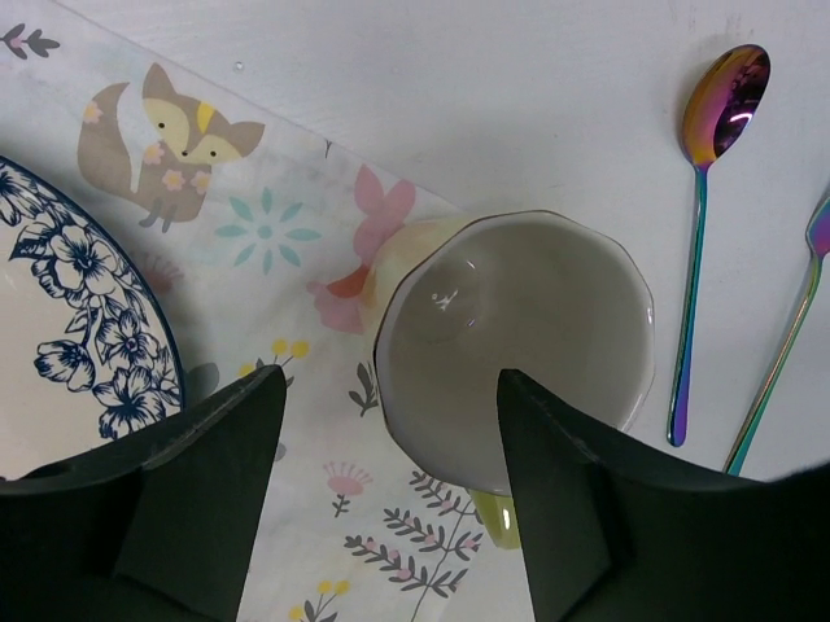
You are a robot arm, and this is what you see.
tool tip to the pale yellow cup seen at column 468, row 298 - 0.097m
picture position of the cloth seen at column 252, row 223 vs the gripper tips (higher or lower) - higher
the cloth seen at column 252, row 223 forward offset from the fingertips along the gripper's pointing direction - 0.090m
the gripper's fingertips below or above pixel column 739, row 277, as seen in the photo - below
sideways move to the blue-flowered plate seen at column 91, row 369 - left 0.132m
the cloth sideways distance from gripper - left 0.064m
